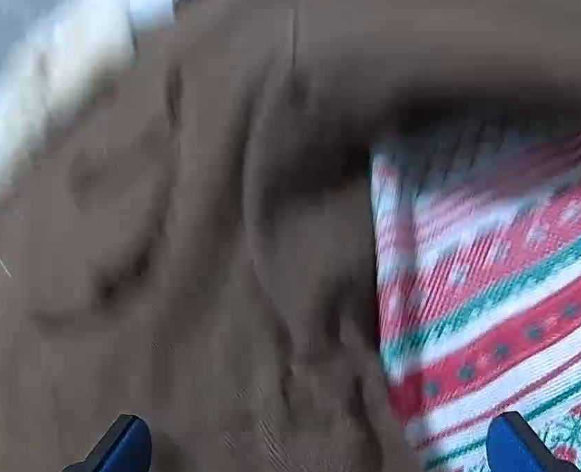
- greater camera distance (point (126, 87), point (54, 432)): point (126, 87)
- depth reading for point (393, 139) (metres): 0.16
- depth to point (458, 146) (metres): 0.14
